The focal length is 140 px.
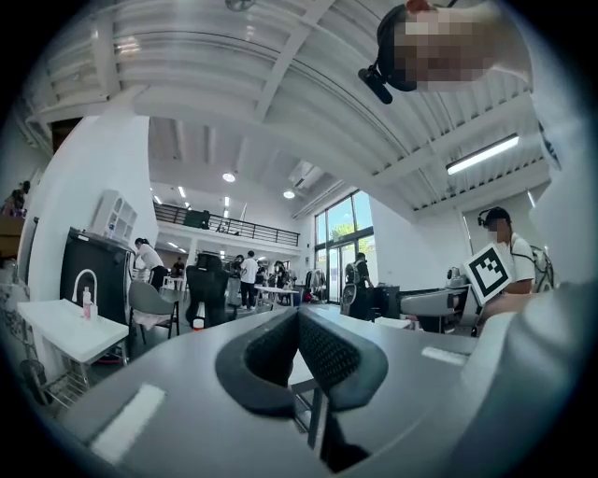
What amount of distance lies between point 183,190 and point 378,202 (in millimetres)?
8732

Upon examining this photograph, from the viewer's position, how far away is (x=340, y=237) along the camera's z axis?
220.61 inches

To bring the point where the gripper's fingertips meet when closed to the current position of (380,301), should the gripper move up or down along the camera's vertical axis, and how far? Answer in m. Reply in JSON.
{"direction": "down", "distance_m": 1.285}

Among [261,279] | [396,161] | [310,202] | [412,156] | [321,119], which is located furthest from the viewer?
[310,202]

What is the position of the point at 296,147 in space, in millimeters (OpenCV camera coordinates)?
(-32, -1001, 1398)

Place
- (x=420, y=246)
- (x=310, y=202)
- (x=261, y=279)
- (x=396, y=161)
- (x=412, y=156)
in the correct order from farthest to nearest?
1. (x=310, y=202)
2. (x=261, y=279)
3. (x=420, y=246)
4. (x=396, y=161)
5. (x=412, y=156)

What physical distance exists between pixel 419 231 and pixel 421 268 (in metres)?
0.881

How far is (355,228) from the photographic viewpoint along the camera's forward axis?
5022 millimetres

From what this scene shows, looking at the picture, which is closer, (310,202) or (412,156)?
(412,156)

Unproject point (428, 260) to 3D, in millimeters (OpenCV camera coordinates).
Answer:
(2953, 522, 2542)

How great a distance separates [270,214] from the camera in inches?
299.36

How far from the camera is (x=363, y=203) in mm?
4875

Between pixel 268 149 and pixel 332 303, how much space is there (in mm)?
6762

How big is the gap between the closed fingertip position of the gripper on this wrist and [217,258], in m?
1.548

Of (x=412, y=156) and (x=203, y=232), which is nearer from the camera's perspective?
(x=412, y=156)

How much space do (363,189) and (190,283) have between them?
263.8cm

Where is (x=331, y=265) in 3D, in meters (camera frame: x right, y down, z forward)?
(1.349, 1.170, 5.852)

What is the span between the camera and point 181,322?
5.950 feet

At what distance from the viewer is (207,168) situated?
19.142 ft

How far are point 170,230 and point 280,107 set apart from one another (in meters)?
6.393

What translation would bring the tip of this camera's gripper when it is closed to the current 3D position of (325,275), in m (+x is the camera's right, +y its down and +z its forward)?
(1.128, 1.594, 5.855)

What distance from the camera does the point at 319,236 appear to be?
6.952 m

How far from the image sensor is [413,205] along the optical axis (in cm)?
268.9

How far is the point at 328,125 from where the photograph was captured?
130.4 cm

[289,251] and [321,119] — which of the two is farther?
[289,251]

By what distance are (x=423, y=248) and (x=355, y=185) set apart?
8.010 ft

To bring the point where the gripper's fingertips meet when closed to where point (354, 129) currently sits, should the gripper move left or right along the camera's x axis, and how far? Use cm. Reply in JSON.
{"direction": "right", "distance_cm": 61.7}
